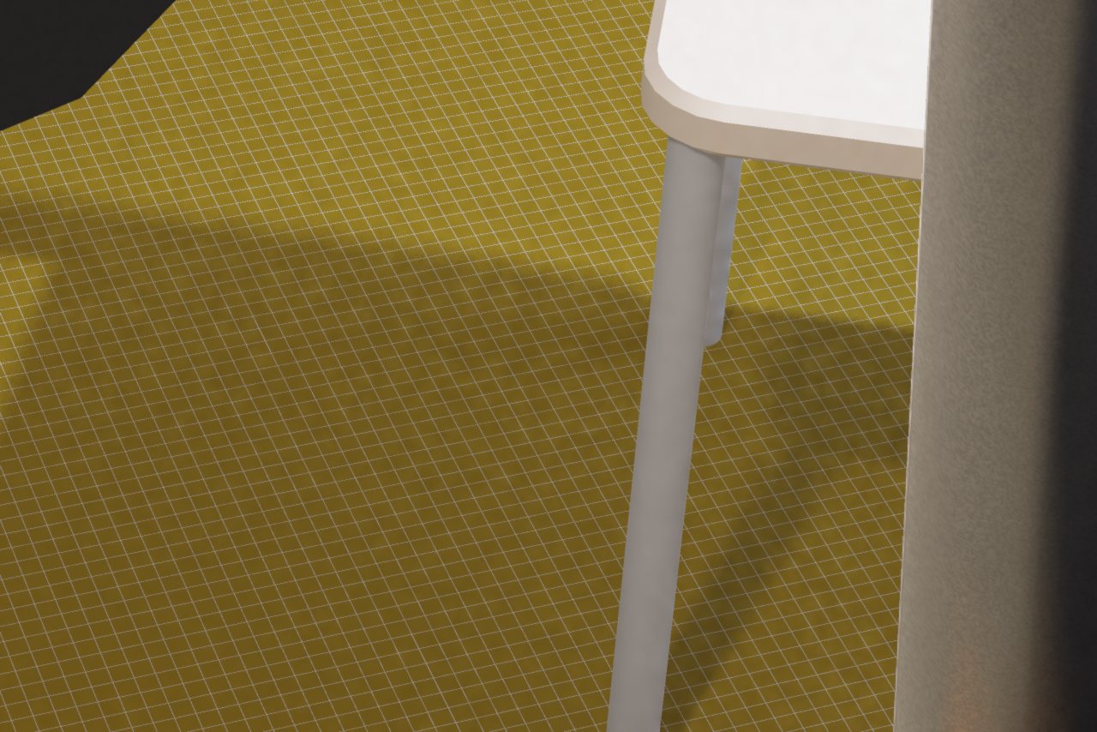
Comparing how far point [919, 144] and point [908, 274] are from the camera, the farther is point [908, 274].
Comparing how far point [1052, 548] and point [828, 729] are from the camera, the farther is point [828, 729].
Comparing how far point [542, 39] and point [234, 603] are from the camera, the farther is point [542, 39].
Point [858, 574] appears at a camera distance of 8 feet.
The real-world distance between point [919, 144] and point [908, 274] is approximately 2 feet.
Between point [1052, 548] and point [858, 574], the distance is 6 feet.
